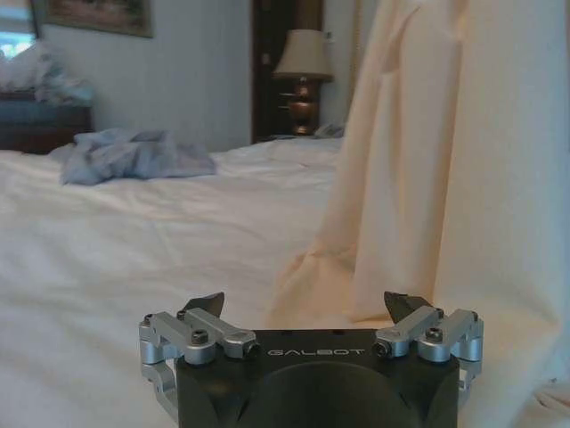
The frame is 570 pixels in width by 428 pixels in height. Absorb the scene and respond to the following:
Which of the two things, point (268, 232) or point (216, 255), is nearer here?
point (216, 255)

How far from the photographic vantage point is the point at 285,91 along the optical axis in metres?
3.58

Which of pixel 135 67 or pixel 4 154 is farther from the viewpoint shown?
pixel 135 67

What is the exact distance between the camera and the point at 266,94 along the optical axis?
3.59 metres

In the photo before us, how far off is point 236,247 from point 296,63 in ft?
7.12

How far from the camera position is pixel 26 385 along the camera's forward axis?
23.5 centimetres

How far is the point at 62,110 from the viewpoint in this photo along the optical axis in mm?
2429

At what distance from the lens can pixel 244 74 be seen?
3585mm

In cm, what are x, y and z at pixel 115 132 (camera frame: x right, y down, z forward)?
(-52.0, -26.3, 105.8)

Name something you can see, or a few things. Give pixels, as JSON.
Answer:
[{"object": "cream fabric", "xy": [445, 178]}]

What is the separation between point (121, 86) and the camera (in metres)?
3.02

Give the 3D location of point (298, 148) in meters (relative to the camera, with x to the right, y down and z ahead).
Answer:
(0.046, -0.274, 1.366)

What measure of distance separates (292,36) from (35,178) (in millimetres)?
2067

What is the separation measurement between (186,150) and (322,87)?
6.185 ft

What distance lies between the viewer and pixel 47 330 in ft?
0.96

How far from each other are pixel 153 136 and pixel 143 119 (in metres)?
2.37

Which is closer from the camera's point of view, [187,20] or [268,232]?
[268,232]

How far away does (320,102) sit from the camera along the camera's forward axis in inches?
108.35
